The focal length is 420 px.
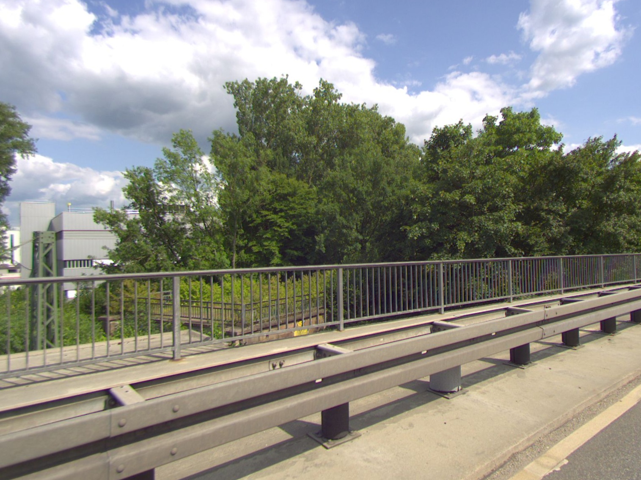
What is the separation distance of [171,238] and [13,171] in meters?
63.7

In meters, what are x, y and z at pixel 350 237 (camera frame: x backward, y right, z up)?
(-34.03, 2.51, 0.21)

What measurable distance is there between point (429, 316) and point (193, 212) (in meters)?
20.0

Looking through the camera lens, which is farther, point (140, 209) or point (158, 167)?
point (140, 209)

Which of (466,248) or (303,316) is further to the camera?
(303,316)

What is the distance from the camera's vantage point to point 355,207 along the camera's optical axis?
38.7m

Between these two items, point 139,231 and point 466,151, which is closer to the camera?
point 466,151

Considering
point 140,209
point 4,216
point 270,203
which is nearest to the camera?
point 140,209

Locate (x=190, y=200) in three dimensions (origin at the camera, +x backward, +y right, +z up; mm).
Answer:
(-32496, -9828, 2838)

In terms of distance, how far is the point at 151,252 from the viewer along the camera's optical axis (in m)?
30.7

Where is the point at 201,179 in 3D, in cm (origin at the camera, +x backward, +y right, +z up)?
(-3419, -948, 468)

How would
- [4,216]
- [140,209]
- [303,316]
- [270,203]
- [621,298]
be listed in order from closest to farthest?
[621,298]
[303,316]
[140,209]
[270,203]
[4,216]

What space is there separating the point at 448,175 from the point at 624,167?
283 inches

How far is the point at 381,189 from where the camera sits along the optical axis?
3544 cm

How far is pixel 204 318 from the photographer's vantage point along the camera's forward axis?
22724mm

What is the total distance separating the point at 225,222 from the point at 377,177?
43.4 ft

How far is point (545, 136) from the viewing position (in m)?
23.0

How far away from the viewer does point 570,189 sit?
18848 millimetres

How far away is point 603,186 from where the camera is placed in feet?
59.1

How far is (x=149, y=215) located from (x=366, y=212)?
56.0 feet

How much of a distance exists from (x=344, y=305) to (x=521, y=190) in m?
11.7

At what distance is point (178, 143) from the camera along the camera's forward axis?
111 feet

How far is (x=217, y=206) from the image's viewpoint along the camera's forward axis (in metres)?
34.9
